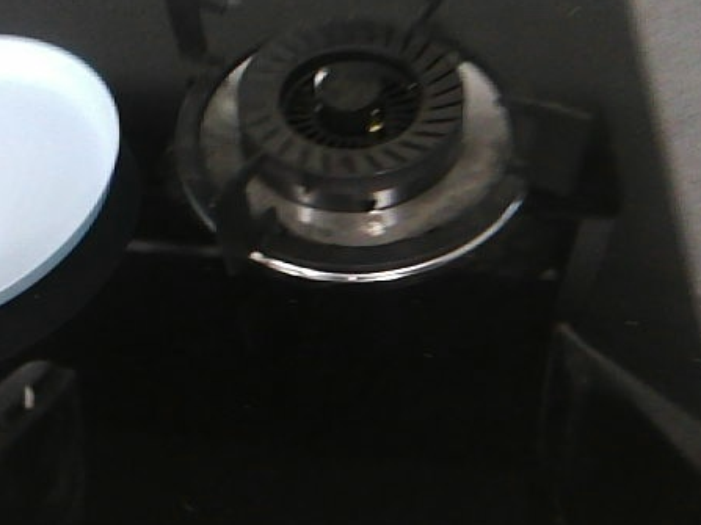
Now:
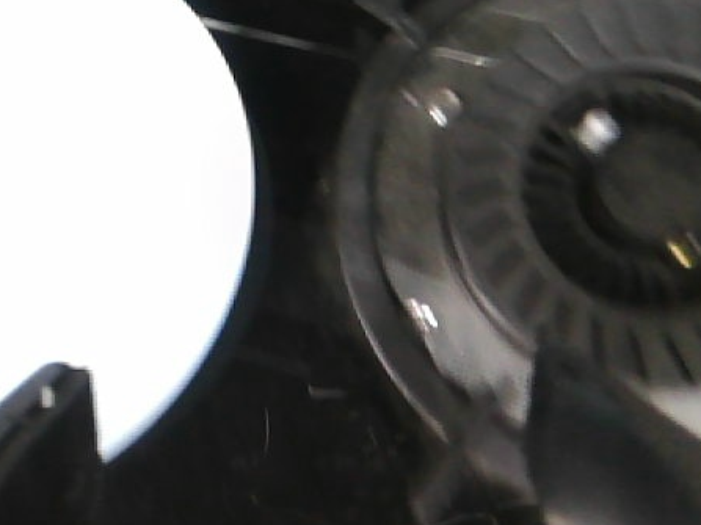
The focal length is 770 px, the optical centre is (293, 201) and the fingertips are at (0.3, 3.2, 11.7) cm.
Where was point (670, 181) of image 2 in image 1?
[359, 85]
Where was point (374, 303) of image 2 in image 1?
[203, 195]
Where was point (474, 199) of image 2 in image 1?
[250, 112]
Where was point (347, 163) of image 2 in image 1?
[181, 129]
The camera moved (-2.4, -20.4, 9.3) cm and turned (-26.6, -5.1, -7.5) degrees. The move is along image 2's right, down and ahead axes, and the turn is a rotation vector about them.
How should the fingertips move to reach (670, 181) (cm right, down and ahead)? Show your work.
Same point in image 1: (359, 85)
Lens distortion: small
With the camera's turn undone = (359, 85) rotated by (26.6, 5.1, 7.5) degrees = (496, -327)
Shift in y = -327 - 181 = -508 px
Pixels from centre = -327 - 201 = -528 px
Depth = (focal length * move down - pixels from centre * move ahead) / shift = (770 * (-20.4) - (-528) * 9.3) / (-508) = (-15708 - (-4910.4)) / (-508) = -10797.6 / (-508) = 21.3 cm
Right of the camera = (x - centre x) * depth / focal length = (670 - 293) * 21.3 / 770 = 10.4 cm
Down from the camera = (y - centre y) * depth / focal length = (181 - 201) * 21.3 / 770 = -0.6 cm
Offset = (right, down, depth) - fingertips = (10.4, -0.6, 21.3) - (0.3, 3.2, 11.7) = (10.1, -3.8, 9.6) cm
Would the fingertips close on that exact spot? no
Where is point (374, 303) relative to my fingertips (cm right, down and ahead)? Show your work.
Same point in image 1: (203, 195)
Lens distortion: small
With the camera's turn undone = (203, 195) rotated by (26.6, 5.1, 7.5) degrees = (294, -199)
Shift in y = -199 - 303 = -502 px
Pixels from centre = -199 - 201 = -400 px
Depth = (focal length * move down - pixels from centre * move ahead) / shift = (770 * (-20.4) - (-400) * 9.3) / (-502) = (-15708 - (-3720)) / (-502) = -11988 / (-502) = 23.9 cm
Right of the camera = (x - centre x) * depth / focal length = (374 - 293) * 23.9 / 770 = 2.5 cm
Down from the camera = (y - centre y) * depth / focal length = (303 - 201) * 23.9 / 770 = 3.2 cm
Offset = (right, down, depth) - fingertips = (2.5, 3.2, 23.9) - (0.3, 3.2, 11.7) = (2.2, 0.0, 12.2) cm
Would the fingertips close on that exact spot? no
